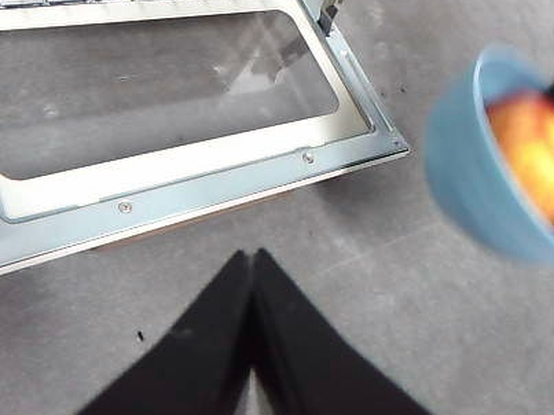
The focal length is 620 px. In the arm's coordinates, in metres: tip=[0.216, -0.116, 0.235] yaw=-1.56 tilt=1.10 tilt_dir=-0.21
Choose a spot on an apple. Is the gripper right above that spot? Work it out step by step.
Apple: pixel (542, 143)
Where the gripper would land: below the image
Gap right in the image ≈ 0.202 m
Gap up in the image ≈ 0.146 m
Image right, in the arm's axes = (cos(yaw), sin(yaw)) = (cos(-1.56), sin(-1.56)) = (0.011, -1.000)
Image up, in the arm's axes = (-sin(yaw), cos(yaw)) = (1.000, 0.011)
Move = gap right · image right + gap up · image up = 0.202 · (0.011, -1.000) + 0.146 · (1.000, 0.011) = (0.148, -0.200) m
Target = tip + move = (0.216, -0.116) + (0.148, -0.200) = (0.364, -0.316) m
Length of the move = √(0.148² + (-0.200)²) = 0.249 m
Lined up (within 0.02 m)? 0.249 ≥ 0.02, so no
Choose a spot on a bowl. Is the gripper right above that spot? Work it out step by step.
Bowl: pixel (476, 190)
Where the gripper would land: below the image
Gap right in the image ≈ 0.161 m
Gap up in the image ≈ 0.115 m
Image right, in the arm's axes = (cos(yaw), sin(yaw)) = (cos(-1.56), sin(-1.56)) = (0.011, -1.000)
Image up, in the arm's axes = (-sin(yaw), cos(yaw)) = (1.000, 0.011)
Move = gap right · image right + gap up · image up = 0.161 · (0.011, -1.000) + 0.115 · (1.000, 0.011) = (0.117, -0.160) m
Target = tip + move = (0.216, -0.116) + (0.117, -0.160) = (0.333, -0.276) m
Length of the move = √(0.117² + (-0.160)²) = 0.198 m
Lined up (within 0.02 m)? 0.198 ≥ 0.02, so no
